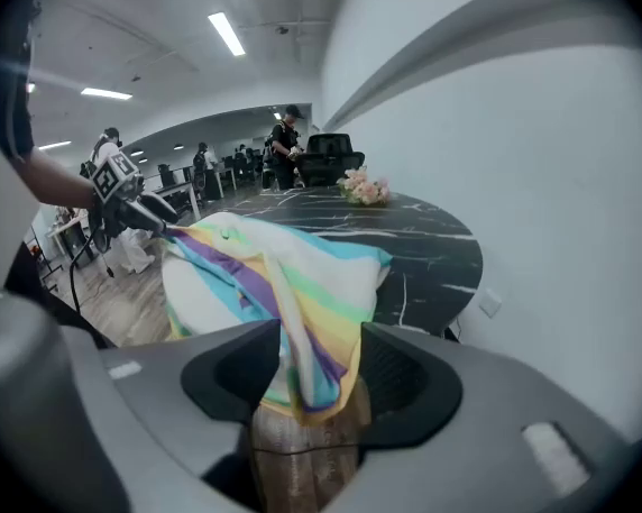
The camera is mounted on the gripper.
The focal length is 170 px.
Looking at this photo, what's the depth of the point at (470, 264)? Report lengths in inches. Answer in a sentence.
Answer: It's about 9.2in away.
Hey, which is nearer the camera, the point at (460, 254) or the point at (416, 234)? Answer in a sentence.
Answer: The point at (460, 254) is closer to the camera.
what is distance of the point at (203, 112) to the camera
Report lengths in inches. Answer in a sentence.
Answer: I'd say 103.7in.
